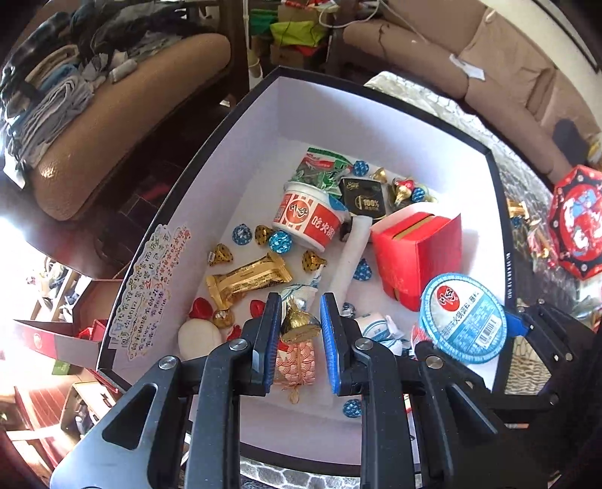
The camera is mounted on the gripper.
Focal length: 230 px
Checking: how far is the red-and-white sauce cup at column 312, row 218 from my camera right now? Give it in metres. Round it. 0.20 m
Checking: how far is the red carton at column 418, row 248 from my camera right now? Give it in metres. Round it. 0.17 m
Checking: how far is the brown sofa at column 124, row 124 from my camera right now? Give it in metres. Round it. 0.37 m
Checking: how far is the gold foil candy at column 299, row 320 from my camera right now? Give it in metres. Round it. 0.12 m
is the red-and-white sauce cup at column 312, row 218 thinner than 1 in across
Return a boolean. False
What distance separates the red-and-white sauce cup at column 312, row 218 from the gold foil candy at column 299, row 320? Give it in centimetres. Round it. 11 cm
